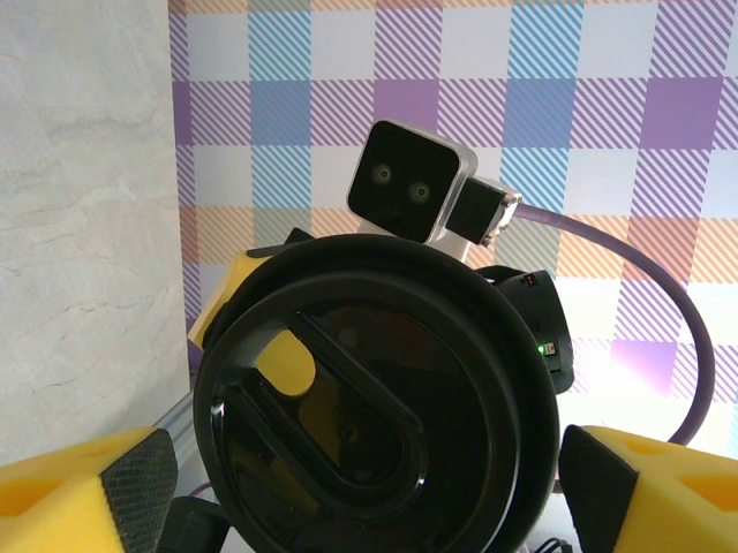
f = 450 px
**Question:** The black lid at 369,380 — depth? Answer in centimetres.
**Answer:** Estimated at 10.5 centimetres.

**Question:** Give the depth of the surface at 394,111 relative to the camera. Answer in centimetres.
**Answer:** About 62.2 centimetres from the camera.

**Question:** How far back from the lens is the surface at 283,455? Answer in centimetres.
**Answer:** 11.0 centimetres from the camera.

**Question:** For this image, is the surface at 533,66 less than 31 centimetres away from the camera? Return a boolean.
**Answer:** false

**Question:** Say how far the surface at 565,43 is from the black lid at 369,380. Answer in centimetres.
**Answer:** roughly 63.1 centimetres

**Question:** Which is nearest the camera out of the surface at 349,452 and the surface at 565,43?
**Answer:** Should be the surface at 349,452.

